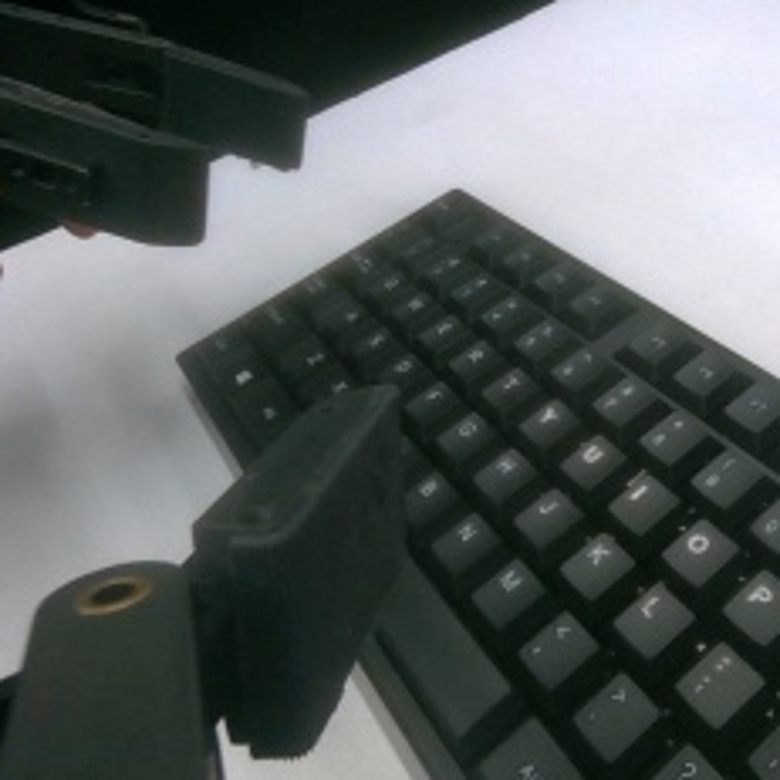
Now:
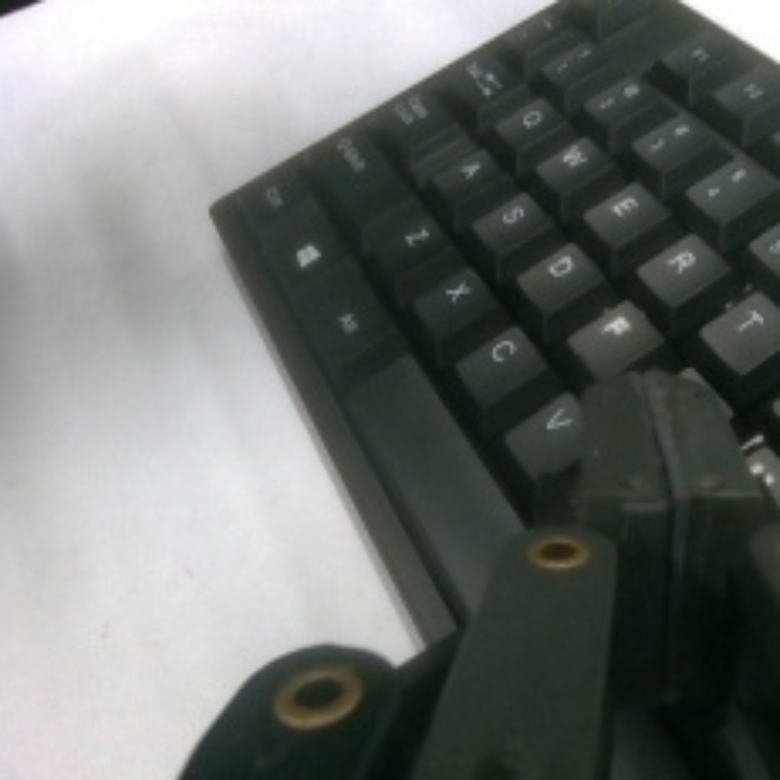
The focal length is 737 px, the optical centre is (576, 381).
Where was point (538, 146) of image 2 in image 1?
[394, 299]
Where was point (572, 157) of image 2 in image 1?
[414, 303]
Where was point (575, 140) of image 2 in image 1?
[417, 293]
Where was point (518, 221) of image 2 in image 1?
[378, 343]
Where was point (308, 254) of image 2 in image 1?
[244, 376]
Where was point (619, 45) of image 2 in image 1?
[450, 236]
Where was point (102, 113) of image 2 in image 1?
[95, 305]
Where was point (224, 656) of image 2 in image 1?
hidden
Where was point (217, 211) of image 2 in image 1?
[182, 358]
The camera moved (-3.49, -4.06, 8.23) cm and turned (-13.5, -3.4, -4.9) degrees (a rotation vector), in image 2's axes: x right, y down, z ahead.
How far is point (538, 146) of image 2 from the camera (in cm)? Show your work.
In image 1: (394, 299)
Lens distortion: small
With the camera's turn undone = (394, 299) rotated by (13.5, 3.4, 4.9) degrees = (446, 103)
Parallax in x = 446 − 538 = -92 px
Pixels from centre = 446 − 576 = -130 px
Depth = (focal length × move right − pixels from centre × move ahead) ÷ parallax = (737 × (-3.49) − (-130) × 8.23) ÷ (-92) = (-2572.13 − (-1069.9)) ÷ (-92) = -1502.23 ÷ (-92) = 16.3 cm
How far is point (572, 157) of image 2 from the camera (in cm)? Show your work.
In image 1: (414, 303)
Lens distortion: small
With the camera's turn undone = (414, 303) rotated by (13.5, 3.4, 4.9) degrees = (467, 109)
Parallax in x = 467 − 572 = -105 px
Pixels from centre = 467 − 576 = -109 px
Depth = (focal length × move right − pixels from centre × move ahead) ÷ parallax = (737 × (-3.49) − (-109) × 8.23) ÷ (-105) = (-2572.13 − (-897.07)) ÷ (-105) = -1675.06 ÷ (-105) = 16.0 cm
